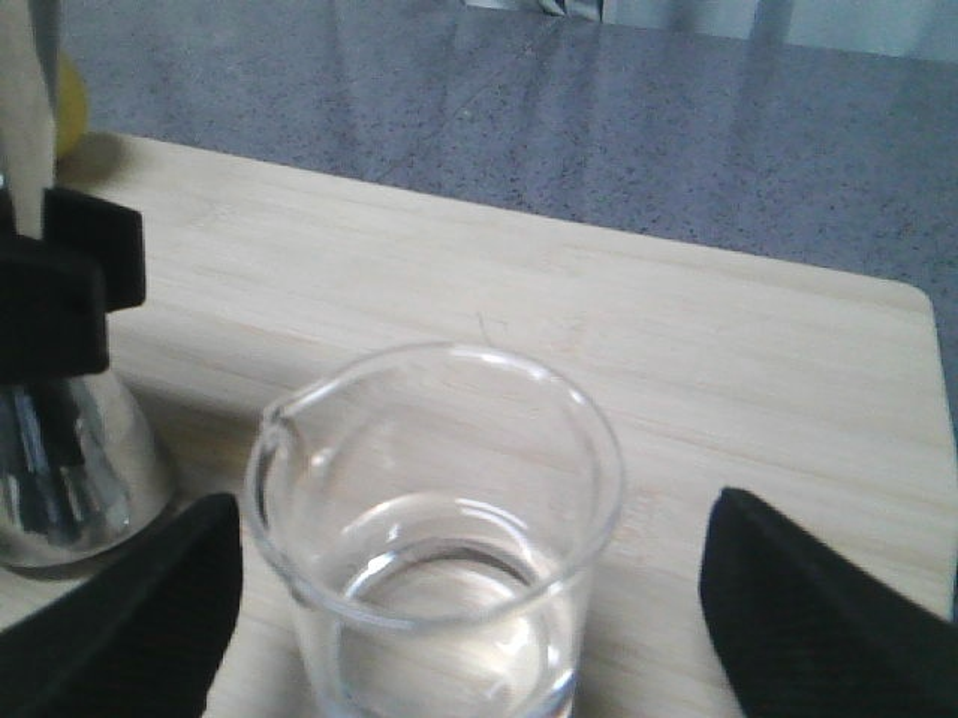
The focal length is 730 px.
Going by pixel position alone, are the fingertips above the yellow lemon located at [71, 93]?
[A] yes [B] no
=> [B]
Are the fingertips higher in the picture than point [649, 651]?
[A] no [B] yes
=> [B]
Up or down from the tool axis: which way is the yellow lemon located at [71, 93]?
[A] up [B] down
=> [A]
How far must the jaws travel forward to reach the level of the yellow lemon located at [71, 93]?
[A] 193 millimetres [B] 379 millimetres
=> [A]
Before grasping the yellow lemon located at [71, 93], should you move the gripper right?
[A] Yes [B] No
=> [B]
